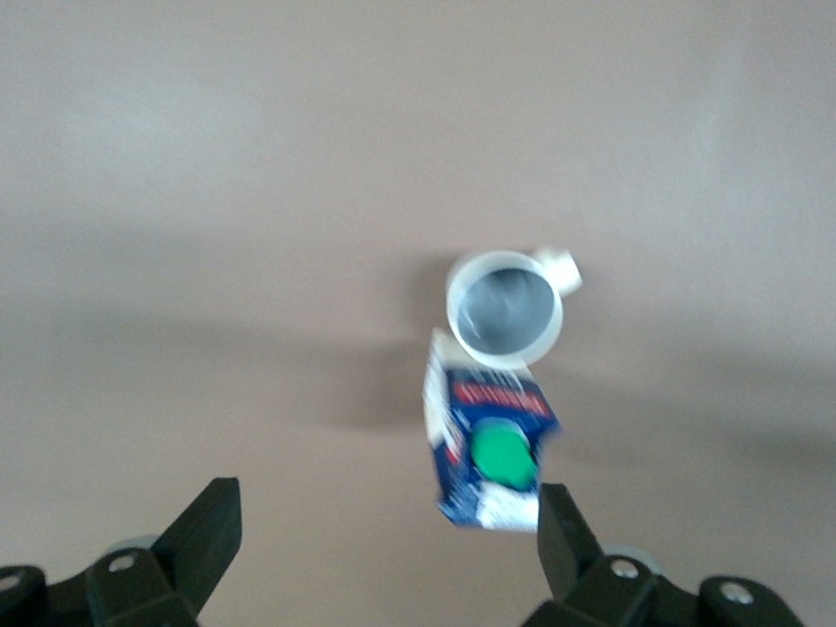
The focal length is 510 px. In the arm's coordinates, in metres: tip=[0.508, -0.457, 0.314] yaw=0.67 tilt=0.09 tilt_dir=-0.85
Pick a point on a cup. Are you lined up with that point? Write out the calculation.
Cup: at (503, 293)
Going straight down, the gripper lands at: (409, 327)
Offset right in the picture ≈ 0.086 m
Offset up in the picture ≈ 0.031 m
Picture right, in the arm's axes = (cos(yaw), sin(yaw)) = (cos(0.67), sin(0.67)) = (0.784, 0.621)
Picture up, in the arm's axes = (-sin(yaw), cos(yaw)) = (-0.621, 0.784)
Move = offset right × picture right + offset up × picture up = 0.086 × (0.784, 0.621) + 0.031 × (-0.621, 0.784) = (0.048, 0.078) m
Target = tip + move = (0.508, -0.457) + (0.048, 0.078) = (0.556, -0.379) m
Distance to move = √(0.048² + 0.078²) = 0.092 m
Lined up (within 0.02 m)? 0.092 ≥ 0.02, so no
